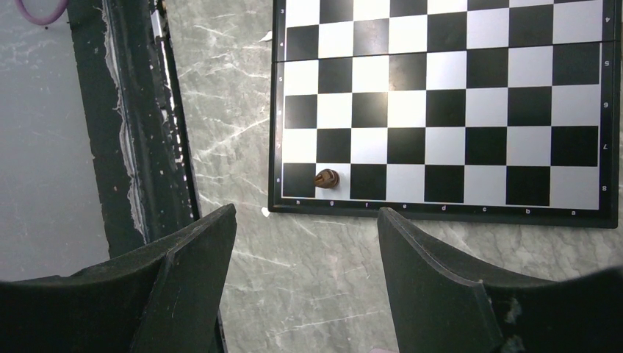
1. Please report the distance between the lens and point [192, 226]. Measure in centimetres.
approximately 12 centimetres
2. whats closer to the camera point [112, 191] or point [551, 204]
point [551, 204]
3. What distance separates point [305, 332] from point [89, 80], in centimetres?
approximately 37 centimetres
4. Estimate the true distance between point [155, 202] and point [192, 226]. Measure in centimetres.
approximately 27 centimetres
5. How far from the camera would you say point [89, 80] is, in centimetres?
approximately 37 centimetres
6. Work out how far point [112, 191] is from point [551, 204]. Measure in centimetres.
approximately 43 centimetres
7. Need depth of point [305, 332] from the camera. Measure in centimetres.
approximately 31 centimetres
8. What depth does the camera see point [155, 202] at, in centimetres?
approximately 35 centimetres
